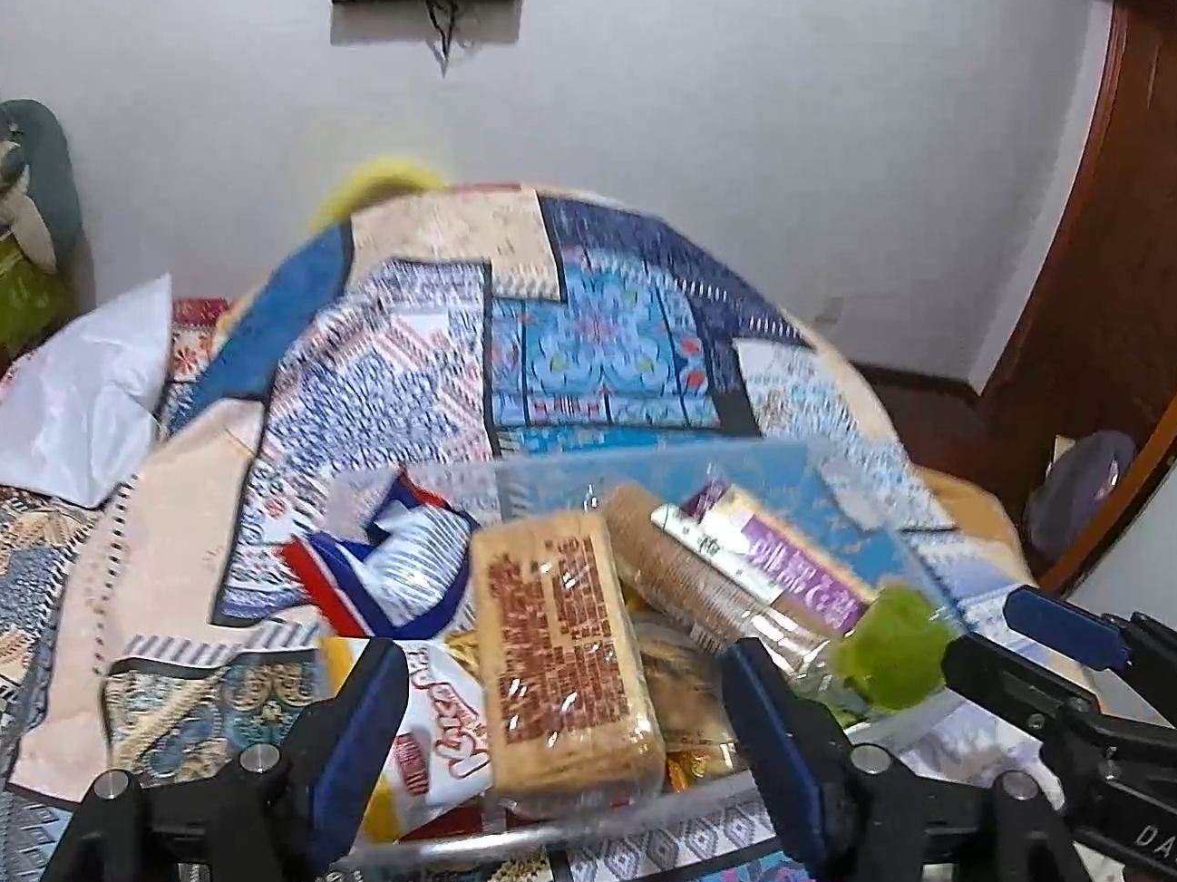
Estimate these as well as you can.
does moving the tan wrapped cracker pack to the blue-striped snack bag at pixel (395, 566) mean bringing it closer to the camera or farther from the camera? farther
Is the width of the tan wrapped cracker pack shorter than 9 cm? Yep
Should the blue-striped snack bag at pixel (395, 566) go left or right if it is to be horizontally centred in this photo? right
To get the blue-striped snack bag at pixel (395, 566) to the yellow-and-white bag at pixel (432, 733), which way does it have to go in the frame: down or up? down
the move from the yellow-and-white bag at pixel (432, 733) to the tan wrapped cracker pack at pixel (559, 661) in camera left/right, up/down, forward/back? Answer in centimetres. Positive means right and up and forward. 3.7, 3.1, -2.4
